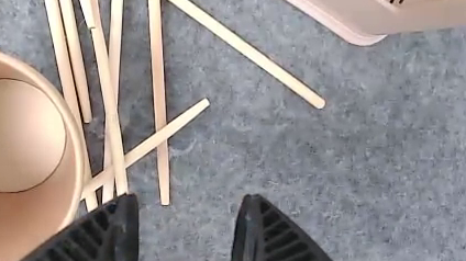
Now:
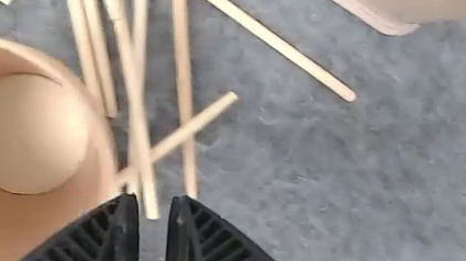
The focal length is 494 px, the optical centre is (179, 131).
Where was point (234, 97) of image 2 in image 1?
[208, 103]
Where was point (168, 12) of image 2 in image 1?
[144, 21]
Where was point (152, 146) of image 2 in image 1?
[127, 151]
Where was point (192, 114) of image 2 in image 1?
[167, 120]
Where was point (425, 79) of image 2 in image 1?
[392, 88]
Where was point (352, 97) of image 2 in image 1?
[322, 104]
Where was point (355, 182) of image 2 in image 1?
[325, 187]
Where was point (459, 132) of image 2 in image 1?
[424, 138]
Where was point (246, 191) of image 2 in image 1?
[221, 195]
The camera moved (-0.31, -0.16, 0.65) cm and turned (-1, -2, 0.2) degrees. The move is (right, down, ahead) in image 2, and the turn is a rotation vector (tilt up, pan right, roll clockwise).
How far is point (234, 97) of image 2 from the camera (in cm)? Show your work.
Match in image 1: (208, 103)
Lens distortion: small
With the camera's turn undone = (208, 103) rotated by (1, 2, -0.2) degrees = (225, 94)
Disparity in x = 225 - 234 = -9 px, too small to triangulate
Depth ≈ 23.6 cm
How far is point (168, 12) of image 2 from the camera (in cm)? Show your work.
Match in image 1: (144, 21)
Lens distortion: small
With the camera's turn undone = (144, 21) rotated by (1, 2, -0.2) degrees = (161, 12)
Disparity in x = 161 - 168 = -7 px, too small to triangulate
Depth ≈ 23.8 cm
